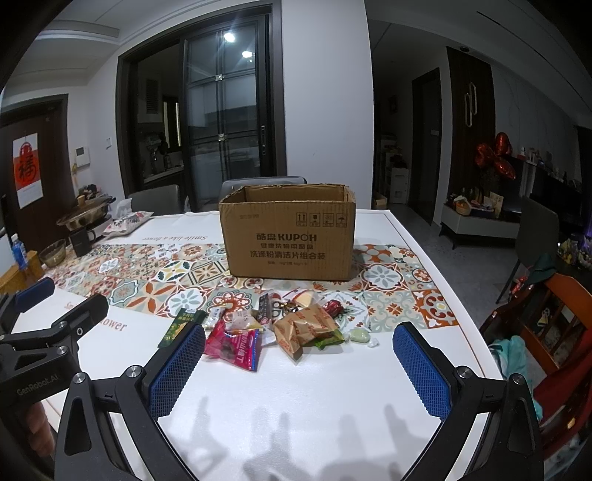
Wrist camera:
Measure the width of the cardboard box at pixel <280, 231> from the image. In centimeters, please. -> 22.6 centimeters
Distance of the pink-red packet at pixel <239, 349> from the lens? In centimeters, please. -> 25.9 centimeters
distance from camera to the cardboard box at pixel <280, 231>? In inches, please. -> 14.9 inches
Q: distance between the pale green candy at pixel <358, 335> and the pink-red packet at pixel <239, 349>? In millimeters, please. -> 158 millimeters
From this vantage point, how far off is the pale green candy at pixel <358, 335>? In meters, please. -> 0.290 meters
